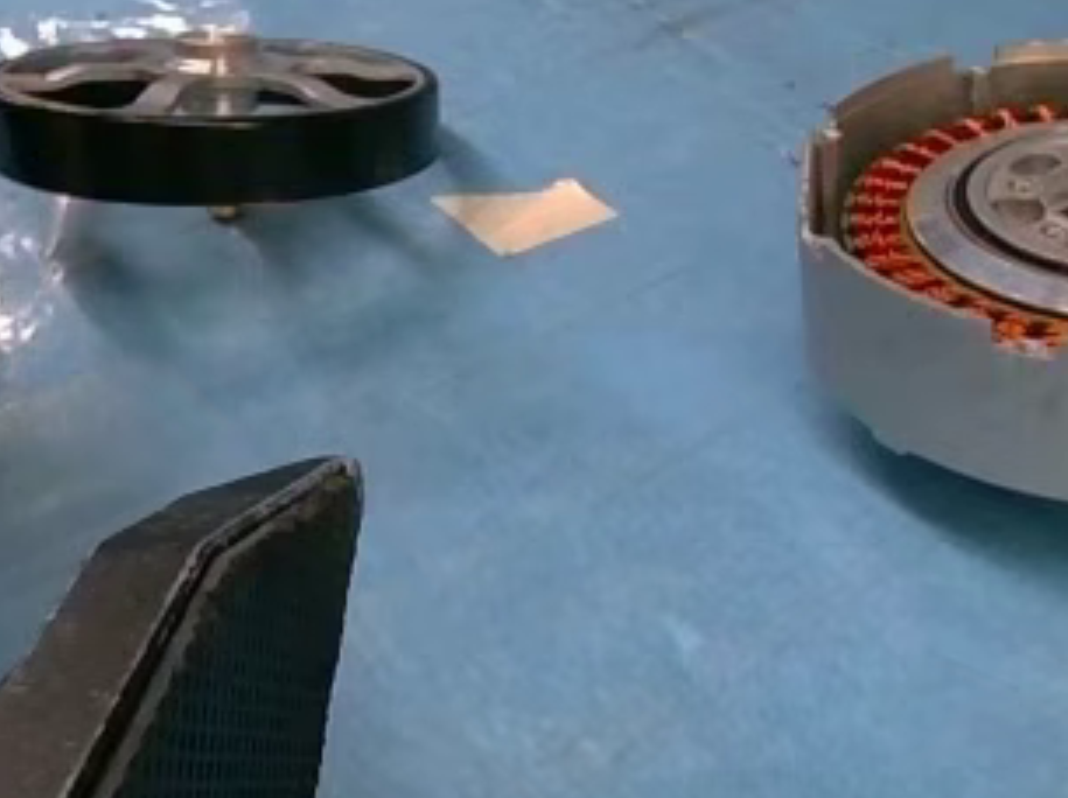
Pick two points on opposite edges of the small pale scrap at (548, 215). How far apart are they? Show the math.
Real size: about 2.8 cm
Endpoints: (463, 227), (609, 208)
Size in pixels = sqrt((609 - 463)^2 + (227 - 208)^2) = 147 px
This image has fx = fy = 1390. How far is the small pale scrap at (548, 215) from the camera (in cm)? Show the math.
Depth = focal length * real size / size in pixels = 1390 * 2.8 / 147 = 26.5 cm
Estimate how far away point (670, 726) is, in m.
0.163
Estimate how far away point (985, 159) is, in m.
0.207
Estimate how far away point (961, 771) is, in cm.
15.3
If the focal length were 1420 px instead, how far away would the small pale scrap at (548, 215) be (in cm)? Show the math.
Depth = focal length * real size / size in pixels = 1420 * 2.8 / 147 = 27.0 cm
